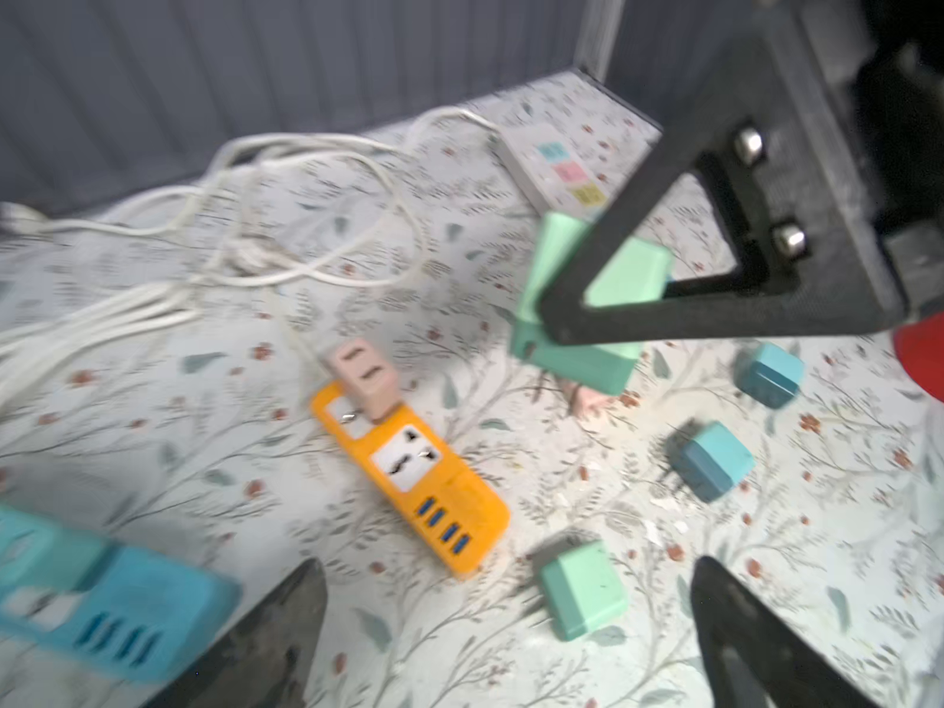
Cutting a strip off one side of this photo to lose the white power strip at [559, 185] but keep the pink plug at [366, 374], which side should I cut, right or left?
right

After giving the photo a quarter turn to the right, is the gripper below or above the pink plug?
below

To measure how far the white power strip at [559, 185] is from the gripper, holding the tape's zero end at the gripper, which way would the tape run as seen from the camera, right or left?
right

